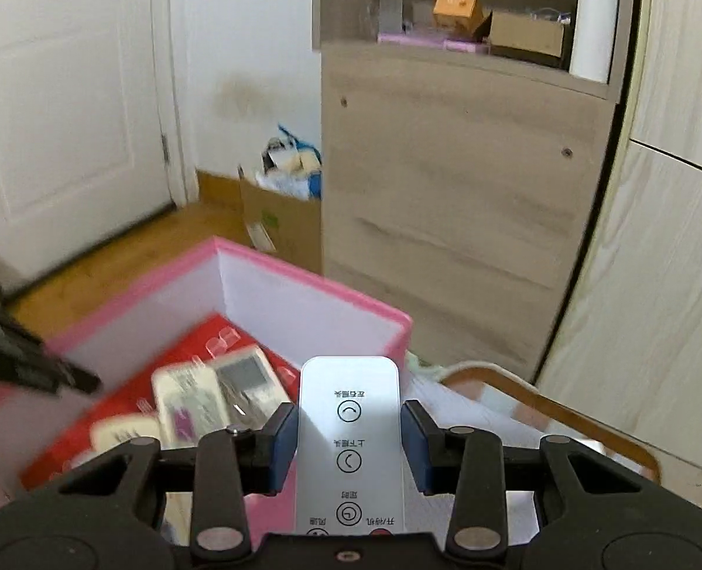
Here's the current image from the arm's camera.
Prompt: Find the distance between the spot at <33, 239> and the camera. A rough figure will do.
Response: 109 centimeters.

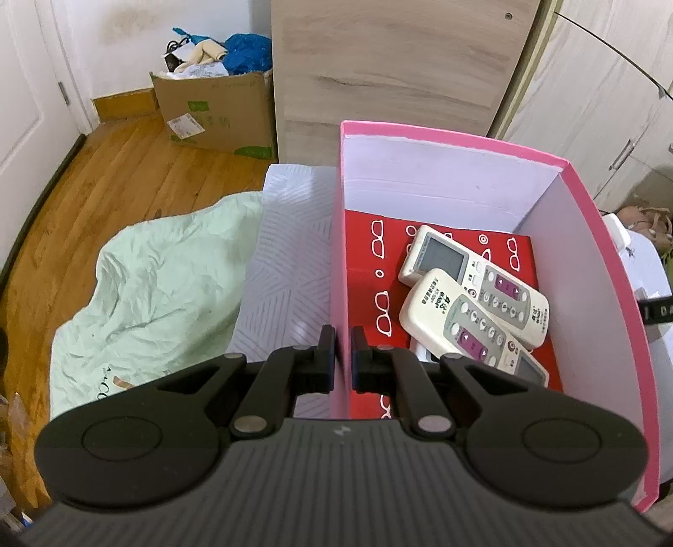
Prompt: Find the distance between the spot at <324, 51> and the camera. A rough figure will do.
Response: 48 centimeters.

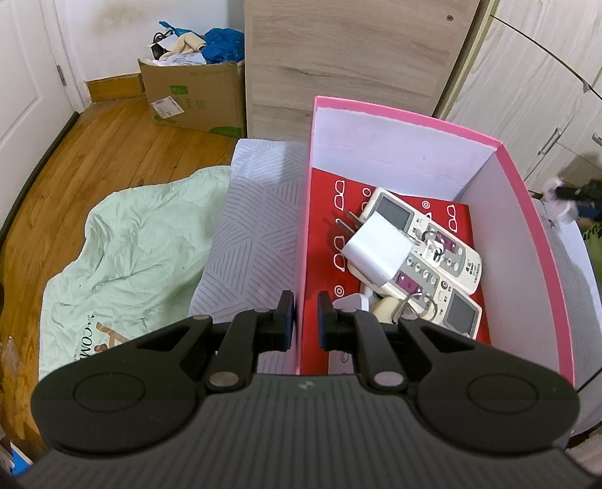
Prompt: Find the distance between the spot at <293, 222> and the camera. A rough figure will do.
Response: 27 centimeters.

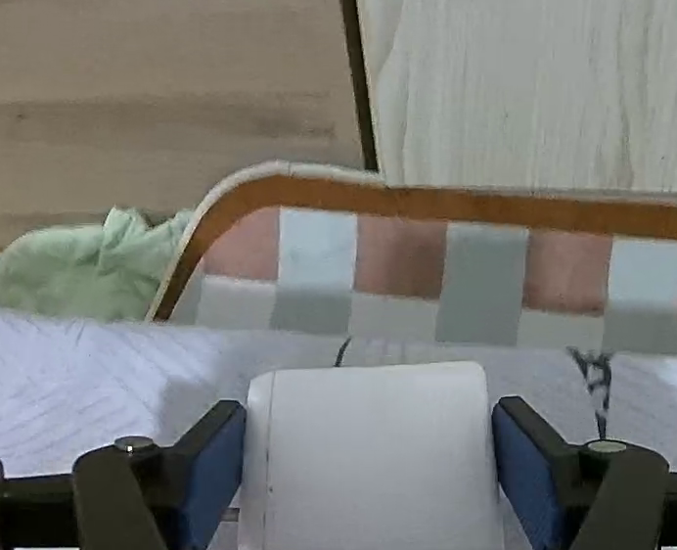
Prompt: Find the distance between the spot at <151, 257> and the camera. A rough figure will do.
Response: 64 centimeters.

